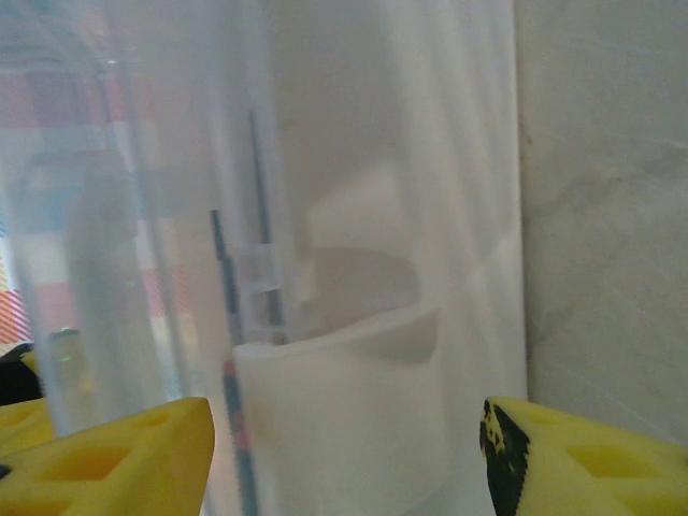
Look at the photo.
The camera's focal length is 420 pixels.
* **3D dist the spot at pixel (204, 459) to the white clasp at (344, 399):** 3.2 cm
* **depth to the white clasp at (344, 399):** 9.6 cm
* **the spot at pixel (398, 157) depth from viewpoint:** 10.6 cm
* **depth reading for the spot at pixel (561, 415):** 7.8 cm
* **dist the spot at pixel (407, 92) to the spot at pixel (436, 137):** 1.3 cm
* **estimated depth of the spot at pixel (204, 459):** 8.8 cm
